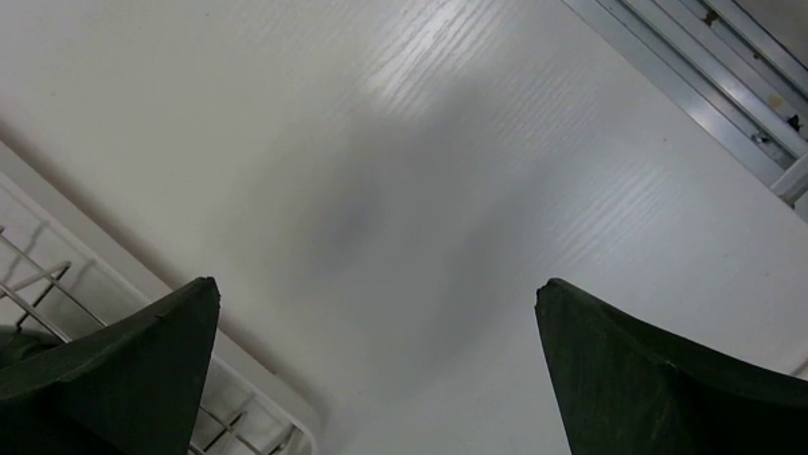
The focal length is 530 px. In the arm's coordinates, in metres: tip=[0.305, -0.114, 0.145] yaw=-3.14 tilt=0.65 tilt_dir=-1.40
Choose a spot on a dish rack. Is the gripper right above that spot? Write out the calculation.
Dish rack: at (32, 265)
Spot straight below the gripper: (415, 186)
Offset right in the picture ≈ -0.236 m
Offset up in the picture ≈ -0.050 m
Picture right, in the arm's axes = (cos(yaw), sin(yaw)) = (cos(-3.14), sin(-3.14)) = (-1.000, -0.002)
Picture up, in the arm's axes = (-sin(yaw), cos(yaw)) = (0.002, -1.000)
Move = offset right × picture right + offset up × picture up = -0.236 × (-1.000, -0.002) + (-0.050) × (0.002, -1.000) = (0.236, 0.050) m
Target = tip + move = (0.305, -0.114) + (0.236, 0.050) = (0.541, -0.064) m
Distance to move = √(0.236² + 0.050²) = 0.241 m
Lined up (within 0.02 m)? 0.241 ≥ 0.02, so no
